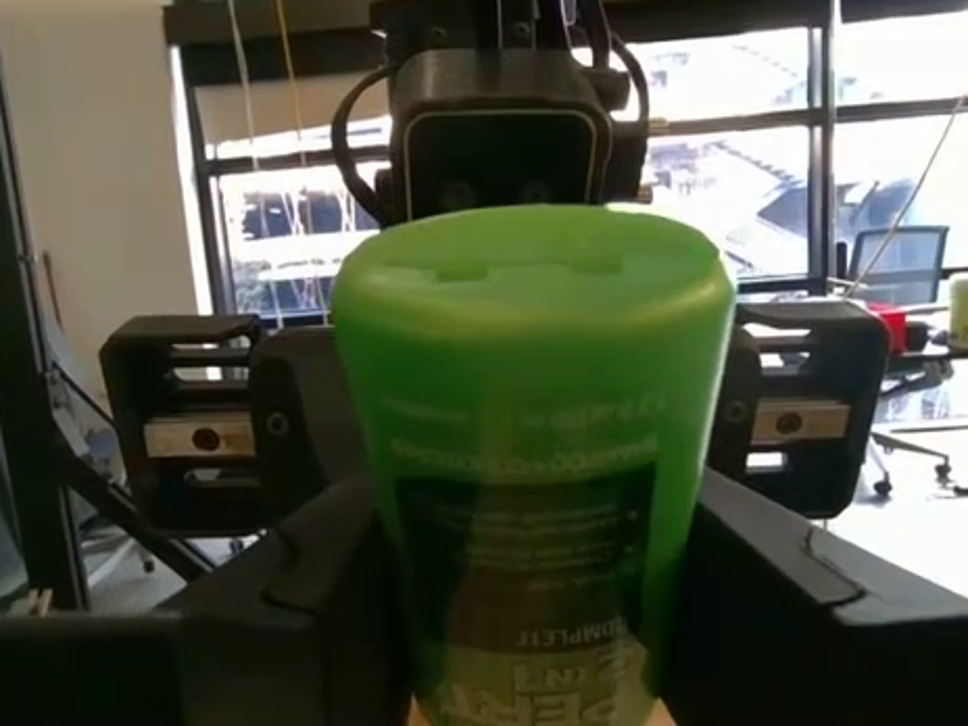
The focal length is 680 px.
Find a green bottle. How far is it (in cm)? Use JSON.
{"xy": [533, 318], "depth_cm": 6.1}
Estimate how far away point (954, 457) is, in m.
3.174
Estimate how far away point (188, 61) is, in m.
3.372
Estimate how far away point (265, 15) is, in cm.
324.3
